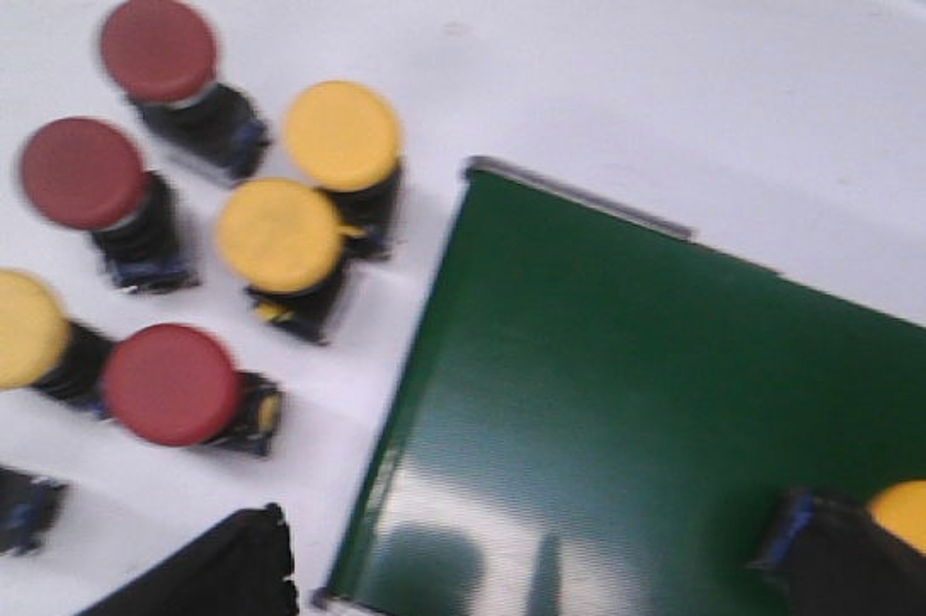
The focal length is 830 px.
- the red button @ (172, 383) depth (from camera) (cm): 24.7
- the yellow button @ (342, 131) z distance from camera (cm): 27.0
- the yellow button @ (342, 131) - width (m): 0.038
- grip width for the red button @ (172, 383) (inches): 1.5
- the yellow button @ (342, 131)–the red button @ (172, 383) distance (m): 0.095
